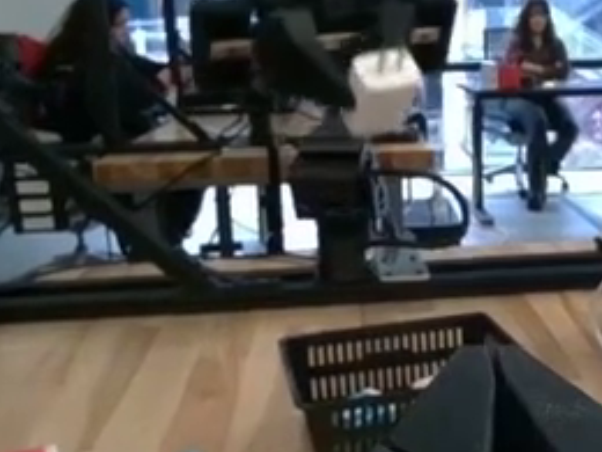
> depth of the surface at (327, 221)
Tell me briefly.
The range from the camera to the surface at (327, 221) is 74.3cm.
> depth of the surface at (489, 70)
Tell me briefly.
The range from the camera to the surface at (489, 70) is 406.4cm.
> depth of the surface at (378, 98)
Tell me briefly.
The range from the camera to the surface at (378, 98) is 46.1cm.
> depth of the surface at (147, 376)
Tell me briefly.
The range from the camera to the surface at (147, 376) is 62.5cm.
